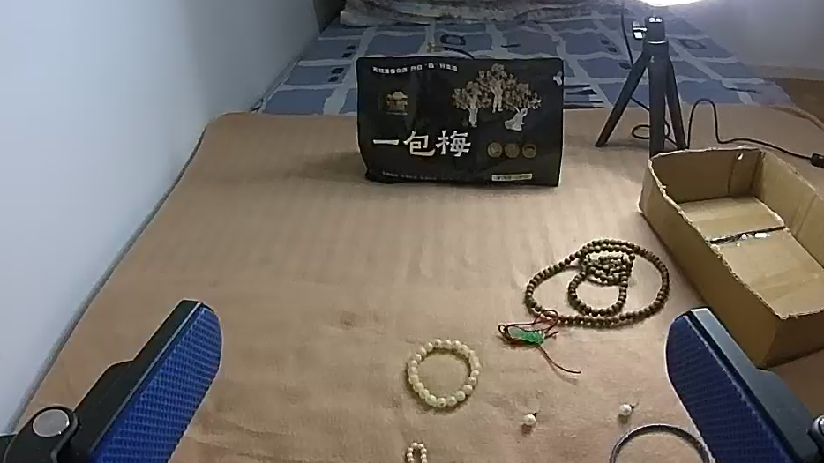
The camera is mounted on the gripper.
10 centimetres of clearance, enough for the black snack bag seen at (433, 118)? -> no
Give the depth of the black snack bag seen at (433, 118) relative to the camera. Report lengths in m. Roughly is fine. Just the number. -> 0.62
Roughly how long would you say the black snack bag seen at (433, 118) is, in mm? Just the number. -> 234
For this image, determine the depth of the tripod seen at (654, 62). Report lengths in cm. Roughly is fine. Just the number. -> 60
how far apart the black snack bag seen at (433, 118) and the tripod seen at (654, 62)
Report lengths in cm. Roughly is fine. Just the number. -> 27
